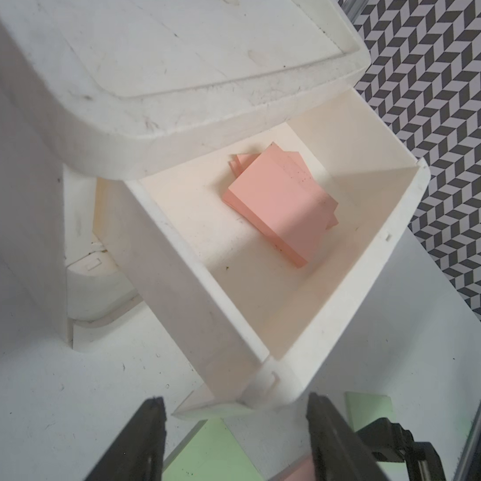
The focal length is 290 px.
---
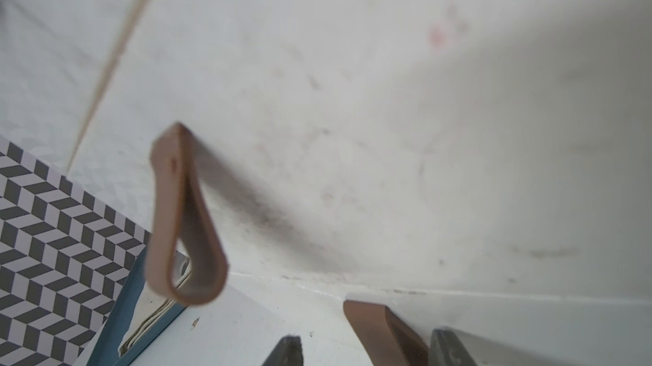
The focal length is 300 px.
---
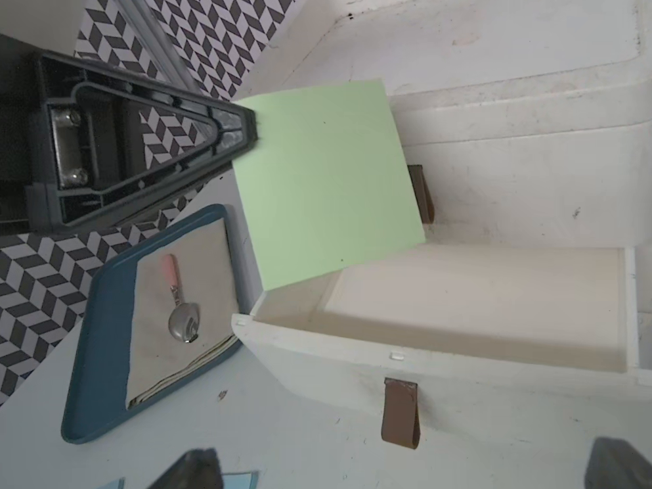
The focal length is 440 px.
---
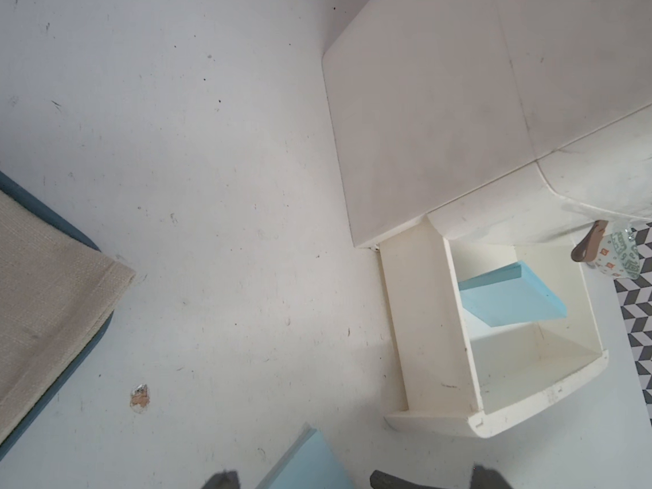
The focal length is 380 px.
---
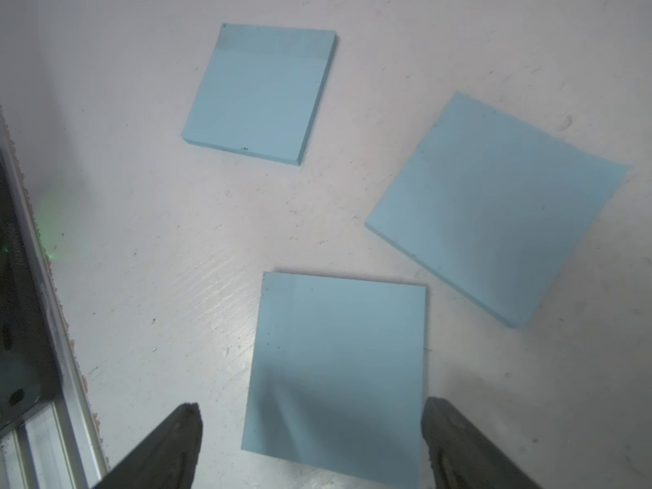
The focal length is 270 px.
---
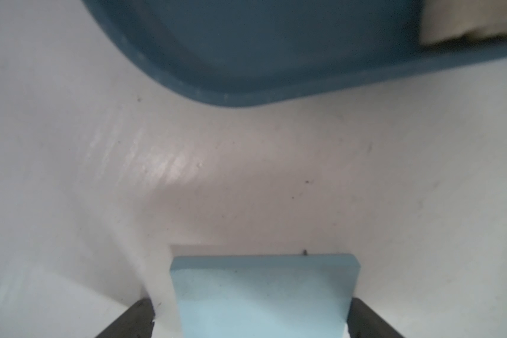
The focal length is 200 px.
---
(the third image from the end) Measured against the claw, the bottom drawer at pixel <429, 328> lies right.
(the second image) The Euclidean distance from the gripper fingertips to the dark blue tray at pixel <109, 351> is 423mm.
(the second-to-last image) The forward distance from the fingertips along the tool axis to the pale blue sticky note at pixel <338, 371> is 28mm.
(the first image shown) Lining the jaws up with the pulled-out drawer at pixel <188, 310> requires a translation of 15mm left and 7mm up.
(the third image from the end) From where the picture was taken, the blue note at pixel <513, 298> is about 340mm away.
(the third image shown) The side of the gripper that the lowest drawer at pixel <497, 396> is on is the right.
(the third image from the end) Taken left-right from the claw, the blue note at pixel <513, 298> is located 151mm right.
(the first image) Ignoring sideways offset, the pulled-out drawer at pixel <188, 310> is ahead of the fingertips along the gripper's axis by 35mm.
